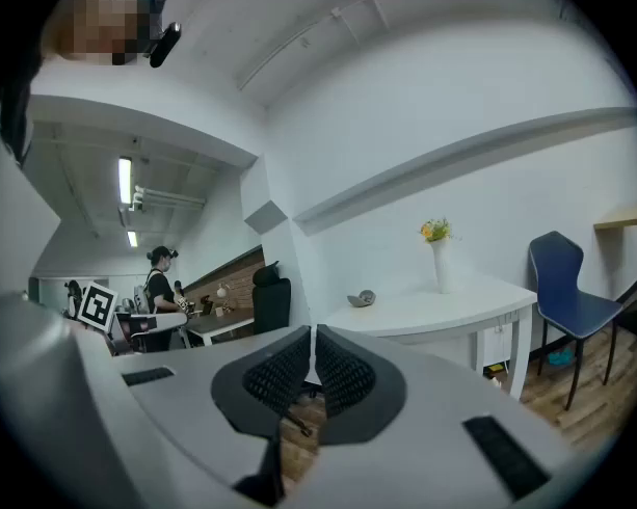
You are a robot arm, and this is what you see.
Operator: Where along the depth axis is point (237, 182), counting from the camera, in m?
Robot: around 1.963 meters
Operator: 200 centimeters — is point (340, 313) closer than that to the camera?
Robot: yes
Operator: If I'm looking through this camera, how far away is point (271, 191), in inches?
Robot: around 47.2 inches
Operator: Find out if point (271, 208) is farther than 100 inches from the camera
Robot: no
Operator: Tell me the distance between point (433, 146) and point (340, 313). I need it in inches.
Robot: around 43.8 inches
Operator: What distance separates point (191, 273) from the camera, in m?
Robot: around 3.168 meters
